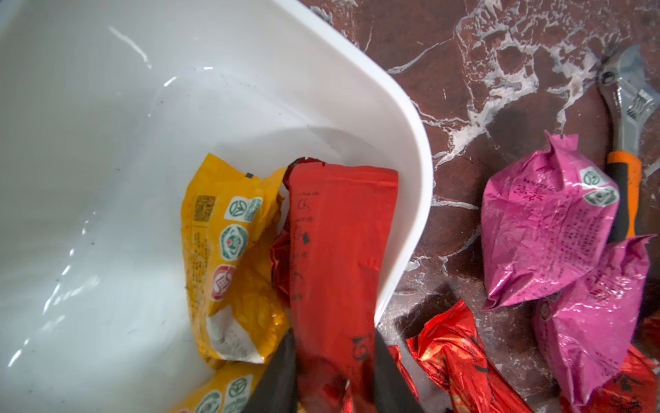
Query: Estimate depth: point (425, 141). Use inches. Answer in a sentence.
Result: The scene depth at point (425, 141) is 4 in.
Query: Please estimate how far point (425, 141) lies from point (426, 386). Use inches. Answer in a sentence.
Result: The distance from point (425, 141) to point (426, 386) is 7 in.
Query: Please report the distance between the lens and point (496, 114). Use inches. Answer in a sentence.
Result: From the lens, point (496, 114) is about 7 in away.
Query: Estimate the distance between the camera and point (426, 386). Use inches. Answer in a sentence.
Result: From the viewpoint of this photo, point (426, 386) is 7 in away.
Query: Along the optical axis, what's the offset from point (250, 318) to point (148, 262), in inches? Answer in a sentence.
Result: The depth offset of point (148, 262) relative to point (250, 318) is 1 in.
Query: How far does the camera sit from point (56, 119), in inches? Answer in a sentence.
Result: From where the picture was taken, point (56, 119) is about 5 in away.
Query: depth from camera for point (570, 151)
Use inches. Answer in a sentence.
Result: Point (570, 151) is at a depth of 5 in.
